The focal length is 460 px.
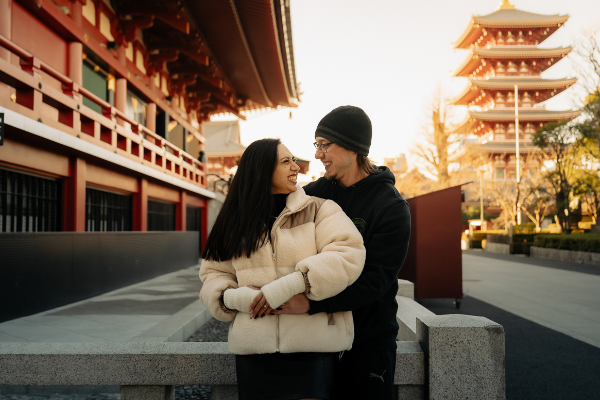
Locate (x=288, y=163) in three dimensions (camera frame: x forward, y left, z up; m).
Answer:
(1.78, 0.05, 0.14)

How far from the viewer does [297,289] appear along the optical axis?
5.16ft

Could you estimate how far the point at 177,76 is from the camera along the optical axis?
13973 mm

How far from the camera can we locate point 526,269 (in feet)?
46.9

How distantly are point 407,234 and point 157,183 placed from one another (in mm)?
11440

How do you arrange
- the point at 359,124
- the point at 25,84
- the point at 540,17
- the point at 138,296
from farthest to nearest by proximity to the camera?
1. the point at 540,17
2. the point at 138,296
3. the point at 25,84
4. the point at 359,124

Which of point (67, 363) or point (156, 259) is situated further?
point (156, 259)

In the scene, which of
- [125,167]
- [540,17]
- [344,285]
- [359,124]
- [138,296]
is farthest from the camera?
[540,17]

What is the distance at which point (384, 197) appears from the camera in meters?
1.87

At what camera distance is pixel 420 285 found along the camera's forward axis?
6873 mm

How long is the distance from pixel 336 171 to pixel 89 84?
28.0 ft

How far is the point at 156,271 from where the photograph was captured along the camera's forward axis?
34.3ft

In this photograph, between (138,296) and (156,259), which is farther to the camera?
(156,259)

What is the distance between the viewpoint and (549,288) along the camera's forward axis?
985 centimetres

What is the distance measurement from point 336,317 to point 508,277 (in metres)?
11.9

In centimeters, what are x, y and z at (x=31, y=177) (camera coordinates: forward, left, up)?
(671, 389, 32)

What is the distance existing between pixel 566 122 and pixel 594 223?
6.13 meters

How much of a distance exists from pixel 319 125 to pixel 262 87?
13.5 meters

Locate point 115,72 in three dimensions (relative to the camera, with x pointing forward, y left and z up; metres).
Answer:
(9.96, 3.98, 2.74)

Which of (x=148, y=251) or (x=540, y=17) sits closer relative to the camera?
(x=148, y=251)

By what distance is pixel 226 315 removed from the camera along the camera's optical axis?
1.70 meters

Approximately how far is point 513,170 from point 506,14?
12.2 meters

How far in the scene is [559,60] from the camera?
118ft
